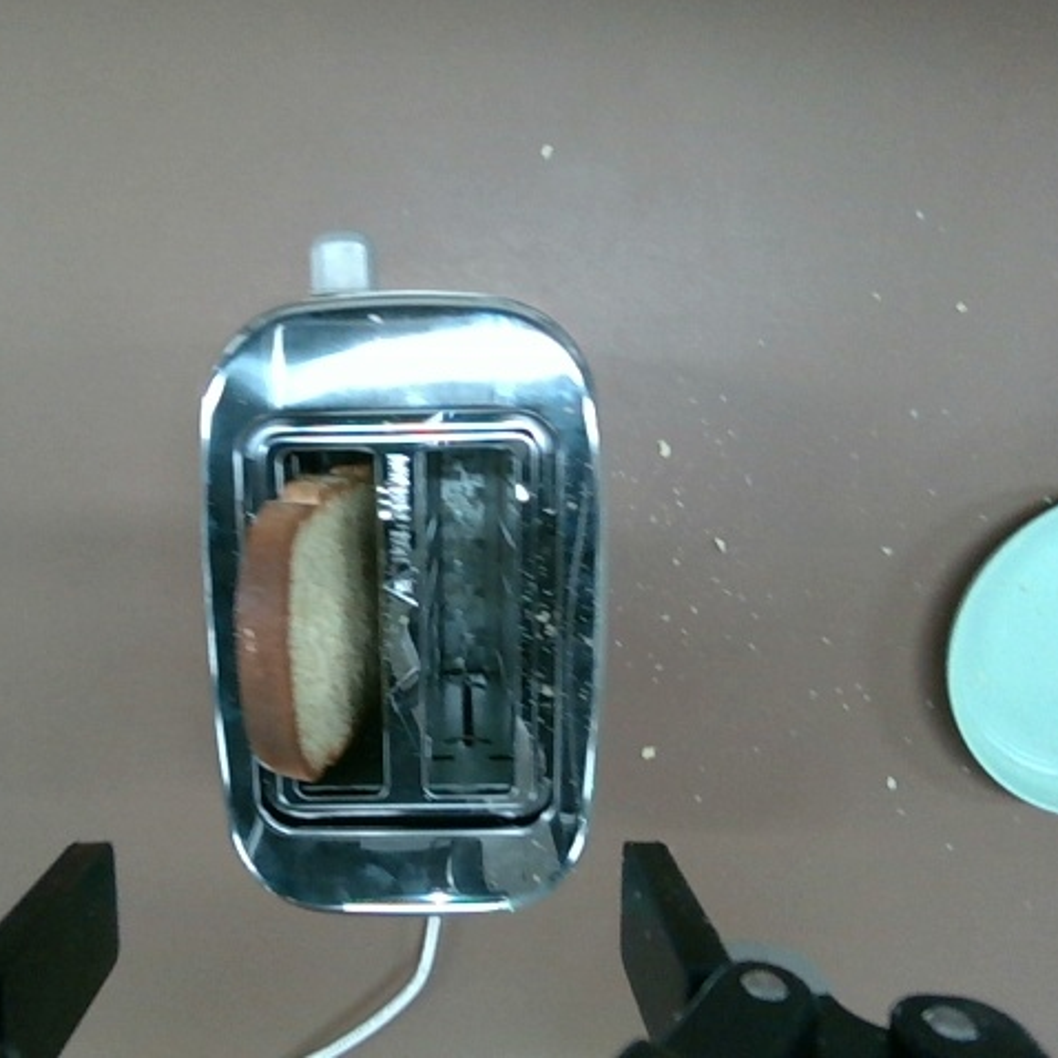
### How long is the toaster near (x=454, y=804), as best you can tell?
9.6 in

### For my lab report, what is the width of the toaster near (x=454, y=804)?
6.0 in

### Compute the depth of the toaster near (x=454, y=804) in camera coordinates.
13.5 in

### How far are the bread slice near (x=308, y=594) and the toaster near (x=454, y=804) from each other?
4.3 in

